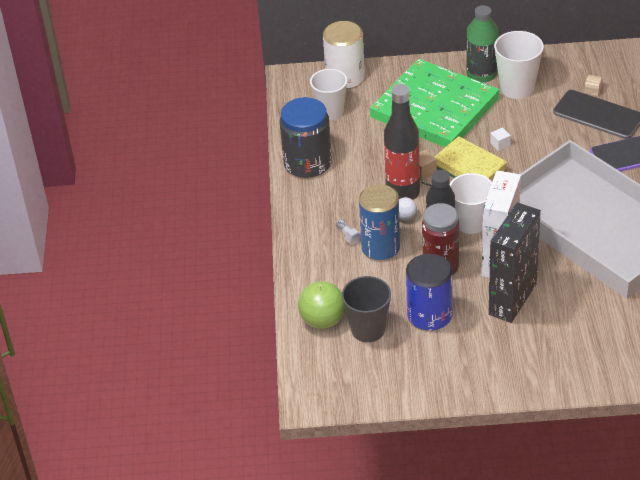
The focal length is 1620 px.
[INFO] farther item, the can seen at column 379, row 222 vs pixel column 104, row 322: Pixel column 104, row 322
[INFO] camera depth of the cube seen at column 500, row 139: 290 cm
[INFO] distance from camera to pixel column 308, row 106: 284 cm
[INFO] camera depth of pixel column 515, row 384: 253 cm
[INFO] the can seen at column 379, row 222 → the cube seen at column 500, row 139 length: 35 cm
